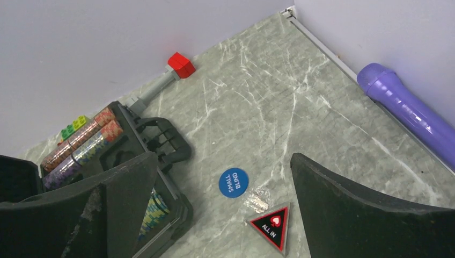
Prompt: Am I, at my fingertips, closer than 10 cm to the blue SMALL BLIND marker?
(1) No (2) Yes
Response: 1

